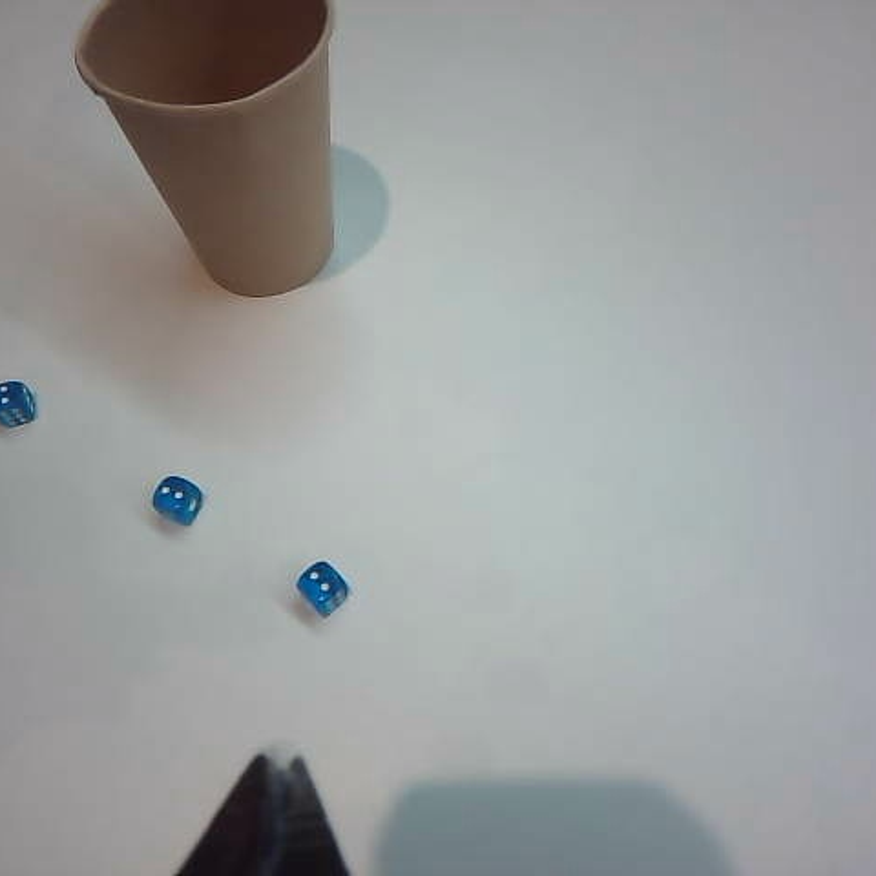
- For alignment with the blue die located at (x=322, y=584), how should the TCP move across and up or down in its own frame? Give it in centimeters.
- Move 0.3 centimeters to the left and 8.2 centimeters down.
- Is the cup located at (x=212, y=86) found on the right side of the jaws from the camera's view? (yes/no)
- no
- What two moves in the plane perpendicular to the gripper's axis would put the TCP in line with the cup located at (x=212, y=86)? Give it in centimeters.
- The alignment correction needed for the cup located at (x=212, y=86) in the end effector's frame is 4.6 centimeters to the left and 3.4 centimeters up.
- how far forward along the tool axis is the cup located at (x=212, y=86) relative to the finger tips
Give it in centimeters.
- 24.5 centimeters from the fingertips.
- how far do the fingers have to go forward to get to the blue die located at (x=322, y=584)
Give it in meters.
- About 0.121 meters along the axis.
